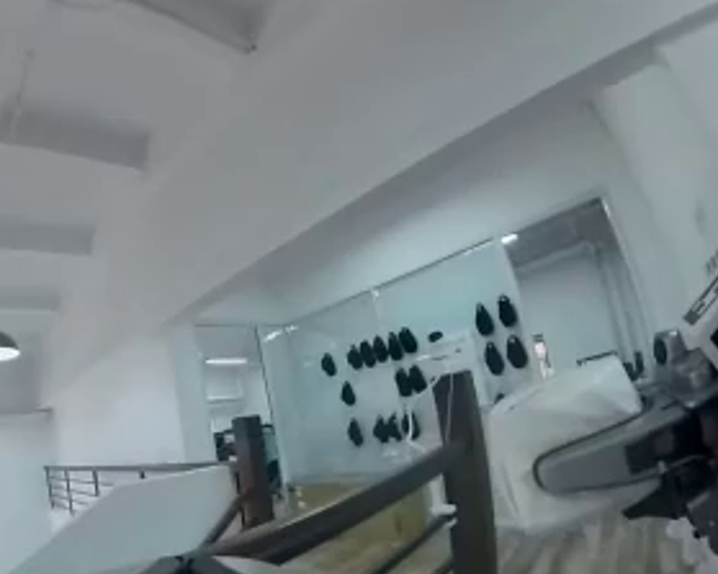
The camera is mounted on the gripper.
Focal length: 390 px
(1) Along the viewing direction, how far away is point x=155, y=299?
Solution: 2.379 metres or so.
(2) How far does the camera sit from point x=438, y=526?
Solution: 0.951 metres, roughly.
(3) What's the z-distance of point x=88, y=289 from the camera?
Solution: It's roughly 3.116 metres from the lens.
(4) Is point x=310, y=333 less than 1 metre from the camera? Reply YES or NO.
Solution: NO
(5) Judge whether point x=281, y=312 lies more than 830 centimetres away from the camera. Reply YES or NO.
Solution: NO
